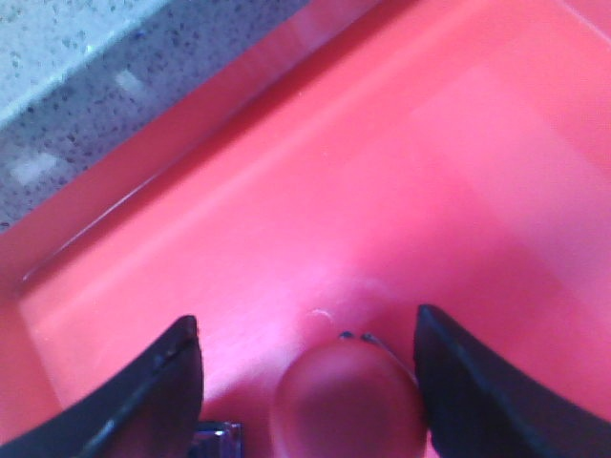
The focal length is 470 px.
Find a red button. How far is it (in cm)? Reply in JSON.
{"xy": [349, 402], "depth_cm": 10.5}
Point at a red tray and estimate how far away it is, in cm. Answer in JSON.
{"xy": [400, 190], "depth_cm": 20.0}
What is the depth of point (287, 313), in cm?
19.7
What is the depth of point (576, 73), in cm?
19.7
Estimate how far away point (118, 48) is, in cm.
13.9
